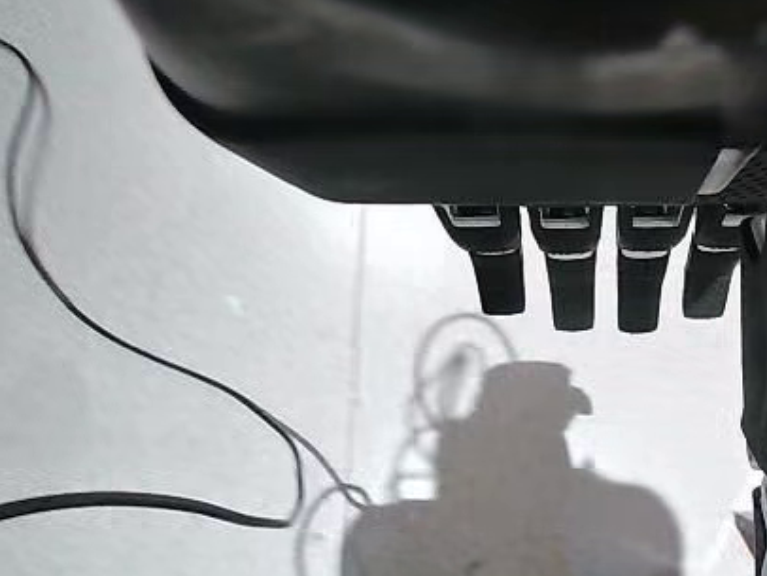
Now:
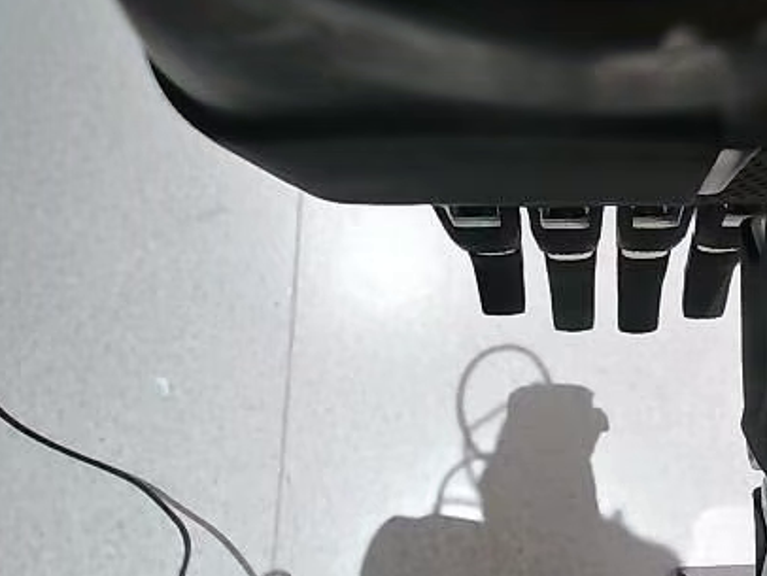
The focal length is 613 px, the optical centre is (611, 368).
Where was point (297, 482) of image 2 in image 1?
[369, 409]
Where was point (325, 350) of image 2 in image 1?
[396, 279]
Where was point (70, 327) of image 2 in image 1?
[139, 242]
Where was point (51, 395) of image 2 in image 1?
[121, 310]
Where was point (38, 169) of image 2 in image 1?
[102, 76]
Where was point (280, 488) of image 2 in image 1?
[352, 413]
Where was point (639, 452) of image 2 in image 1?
[700, 397]
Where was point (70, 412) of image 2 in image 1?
[141, 328]
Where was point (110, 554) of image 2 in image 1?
[183, 470]
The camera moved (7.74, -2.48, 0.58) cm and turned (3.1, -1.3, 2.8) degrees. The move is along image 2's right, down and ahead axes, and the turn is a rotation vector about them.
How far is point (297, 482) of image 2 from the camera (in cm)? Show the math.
Match in image 1: (369, 409)
Lens distortion: small
With the camera's turn undone = (369, 409) rotated by (-3.1, 1.3, -2.8) degrees = (387, 453)
Parallax in x = 387 − 297 = 90 px
Pixels from centre = 387 − 611 = -224 px
Depth = (focal length × move right − pixels from centre × move ahead) / parallax = (613 × 7.74 − (-224) × 0.58) / 90 = (4744.62 − (-129.92)) / 90 = 4874.54 / 90 = 54.2 cm
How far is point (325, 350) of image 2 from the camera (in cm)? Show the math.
Match in image 1: (396, 279)
Lens distortion: small
With the camera's turn undone = (396, 279) rotated by (-3.1, 1.3, -2.8) degrees = (409, 323)
Parallax in x = 409 − 325 = 84 px
Pixels from centre = 409 − 611 = -202 px
Depth = (focal length × move right − pixels from centre × move ahead) / parallax = (613 × 7.74 − (-202) × 0.58) / 84 = (4744.62 − (-117.16)) / 84 = 4861.78 / 84 = 57.9 cm
